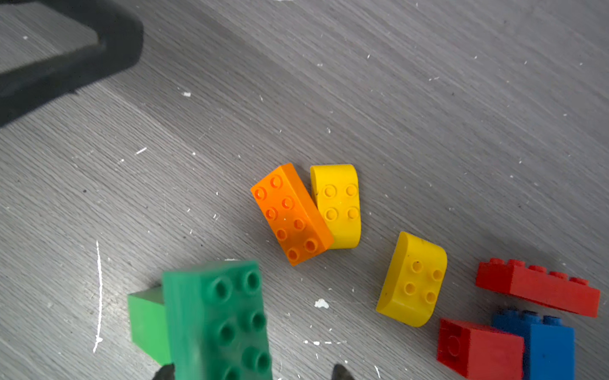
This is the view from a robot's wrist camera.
Operator: camera to the spot at pixel (491,238) distance pls
Use m.
Robot: 0.26 metres
Operator: delta depth the spot at pixel (482,36) vs the spot at pixel (356,162) in m?
Robot: 0.04 metres
Operator: Which is closer to the camera if you compare the spot at pixel (490,133) and the spot at pixel (24,224)?
Robot: the spot at pixel (24,224)
Operator: How far does the spot at pixel (568,250) lie from the point of view of this shot in m?
Robot: 0.27 metres
Operator: What distance separates the spot at pixel (224,230) from the camera in m?
Robot: 0.22 metres
